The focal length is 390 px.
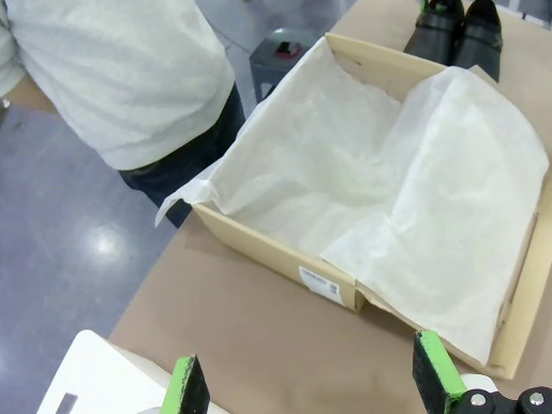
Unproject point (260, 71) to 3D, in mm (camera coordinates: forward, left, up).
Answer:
(1466, 65, 534)

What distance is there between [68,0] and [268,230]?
0.418 meters

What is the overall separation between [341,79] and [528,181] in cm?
30.2

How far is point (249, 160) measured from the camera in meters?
0.487

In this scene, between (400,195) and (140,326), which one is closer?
(400,195)

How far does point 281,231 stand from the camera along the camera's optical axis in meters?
0.524

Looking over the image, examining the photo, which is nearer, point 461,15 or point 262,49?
point 461,15

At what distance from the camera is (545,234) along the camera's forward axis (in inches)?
16.30

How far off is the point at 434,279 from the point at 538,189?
21.3 centimetres

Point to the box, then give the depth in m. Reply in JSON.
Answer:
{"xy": [280, 259], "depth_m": 0.422}

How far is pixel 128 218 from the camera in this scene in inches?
67.90

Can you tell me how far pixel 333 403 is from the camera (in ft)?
1.329

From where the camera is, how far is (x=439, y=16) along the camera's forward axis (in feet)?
1.883

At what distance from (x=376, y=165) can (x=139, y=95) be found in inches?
14.82

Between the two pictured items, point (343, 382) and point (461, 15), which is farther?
point (461, 15)

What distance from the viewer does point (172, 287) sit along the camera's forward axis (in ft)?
1.703

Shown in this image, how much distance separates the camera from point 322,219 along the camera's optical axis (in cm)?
52.0

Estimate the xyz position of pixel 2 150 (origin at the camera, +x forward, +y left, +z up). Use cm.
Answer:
(225.6, 193.5, 43.7)
